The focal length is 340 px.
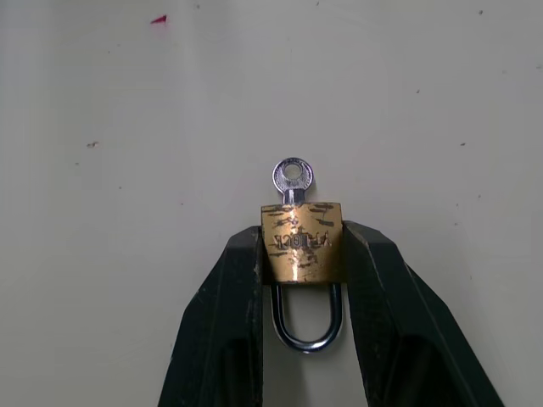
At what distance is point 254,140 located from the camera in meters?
0.117

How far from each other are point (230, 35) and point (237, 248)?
0.094m

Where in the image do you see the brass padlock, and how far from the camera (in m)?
(302,242), 0.095 m

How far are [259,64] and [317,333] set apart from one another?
0.097m

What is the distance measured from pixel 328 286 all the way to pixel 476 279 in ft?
0.156

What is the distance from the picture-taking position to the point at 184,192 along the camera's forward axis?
0.112 m

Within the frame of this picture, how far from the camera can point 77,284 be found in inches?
4.08

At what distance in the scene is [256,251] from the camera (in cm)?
8.0

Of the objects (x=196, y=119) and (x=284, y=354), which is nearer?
(x=284, y=354)

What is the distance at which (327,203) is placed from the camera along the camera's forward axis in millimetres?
97

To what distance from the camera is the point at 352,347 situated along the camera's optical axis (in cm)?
9.5

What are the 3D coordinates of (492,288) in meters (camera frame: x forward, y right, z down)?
(0.102, 0.069, 0.026)

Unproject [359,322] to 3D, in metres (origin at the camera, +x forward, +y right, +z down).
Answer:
(0.078, 0.022, 0.028)

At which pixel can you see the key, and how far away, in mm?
(293,178), 111 mm

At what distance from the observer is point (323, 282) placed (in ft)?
0.303

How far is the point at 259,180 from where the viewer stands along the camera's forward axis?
0.113 m

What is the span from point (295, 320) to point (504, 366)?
0.062 metres
